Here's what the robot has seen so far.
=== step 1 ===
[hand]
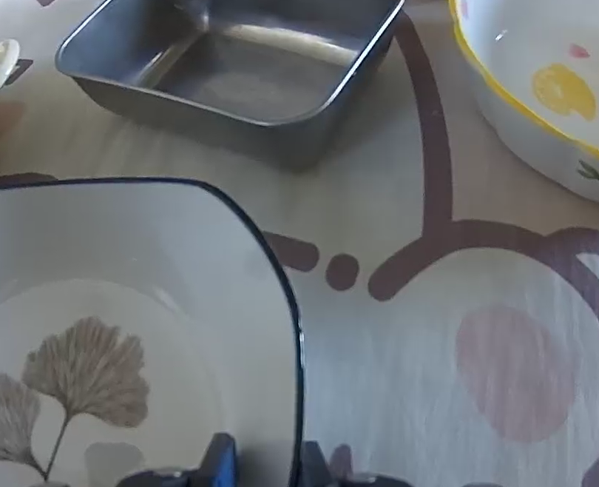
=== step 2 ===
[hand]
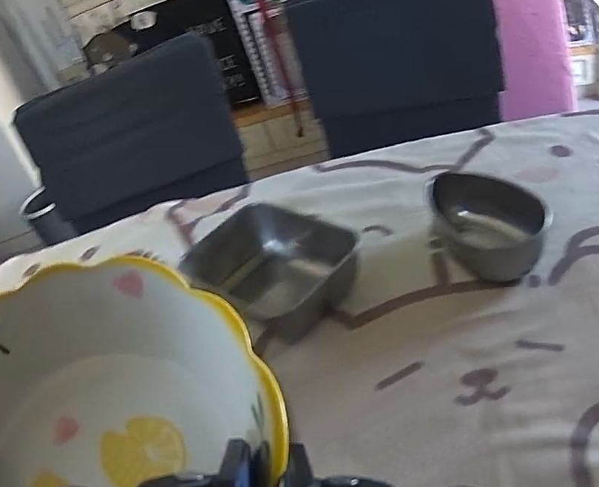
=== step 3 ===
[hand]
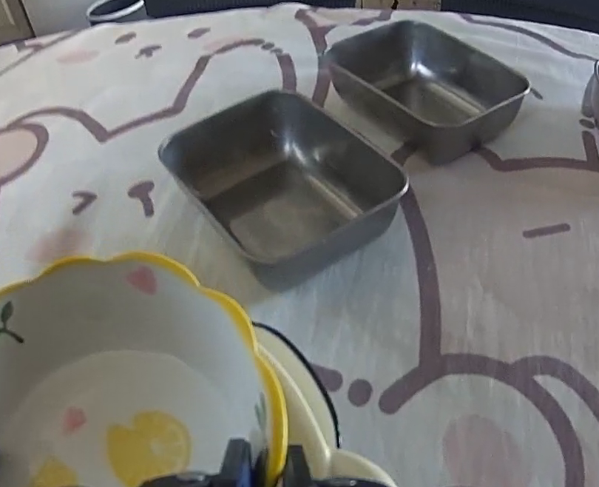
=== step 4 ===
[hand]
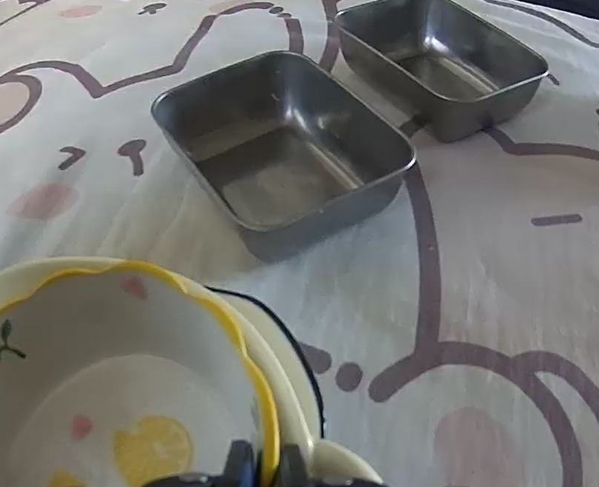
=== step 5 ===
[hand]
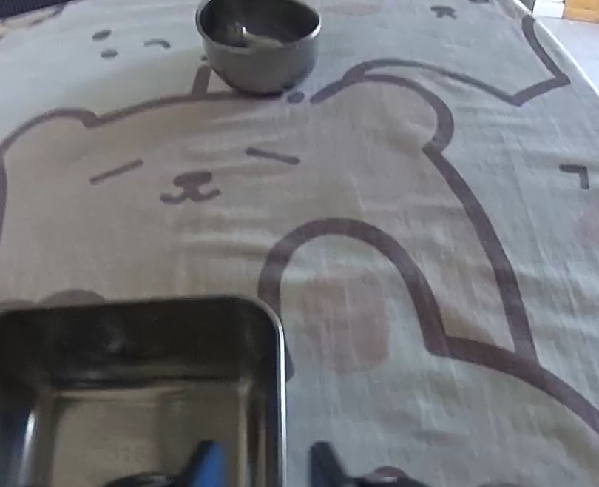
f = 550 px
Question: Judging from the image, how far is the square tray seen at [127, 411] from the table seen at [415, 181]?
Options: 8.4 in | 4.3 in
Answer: 8.4 in

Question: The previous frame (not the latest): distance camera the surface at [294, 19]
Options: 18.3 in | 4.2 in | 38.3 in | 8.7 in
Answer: 18.3 in

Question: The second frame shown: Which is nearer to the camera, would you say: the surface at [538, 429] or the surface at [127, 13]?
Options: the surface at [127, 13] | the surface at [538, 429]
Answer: the surface at [538, 429]

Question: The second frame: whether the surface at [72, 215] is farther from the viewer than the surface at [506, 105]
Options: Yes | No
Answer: No

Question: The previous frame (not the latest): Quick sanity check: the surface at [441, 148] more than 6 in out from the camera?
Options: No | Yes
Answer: Yes

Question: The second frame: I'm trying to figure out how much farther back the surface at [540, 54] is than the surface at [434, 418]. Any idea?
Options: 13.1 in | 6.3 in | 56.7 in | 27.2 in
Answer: 56.7 in

